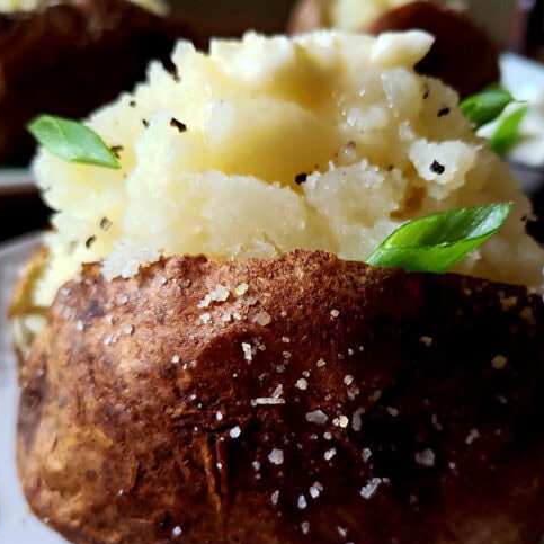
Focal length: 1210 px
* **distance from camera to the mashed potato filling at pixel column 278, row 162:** 0.184 m
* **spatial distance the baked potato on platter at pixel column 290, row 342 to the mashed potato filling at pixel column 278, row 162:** 0.029 m
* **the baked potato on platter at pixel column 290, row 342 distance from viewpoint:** 0.175 m
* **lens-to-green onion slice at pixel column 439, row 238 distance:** 0.174 m
